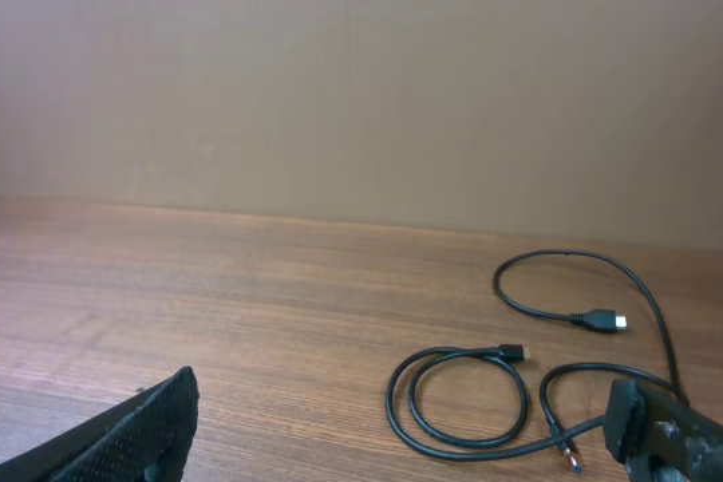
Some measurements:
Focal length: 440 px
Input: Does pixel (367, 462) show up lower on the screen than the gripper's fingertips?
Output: Yes.
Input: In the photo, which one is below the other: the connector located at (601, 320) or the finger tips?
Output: The finger tips.
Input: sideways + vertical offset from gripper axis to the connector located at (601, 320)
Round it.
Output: Right: 0.18 metres; down: 0.17 metres.
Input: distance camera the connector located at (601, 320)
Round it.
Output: 0.41 metres.
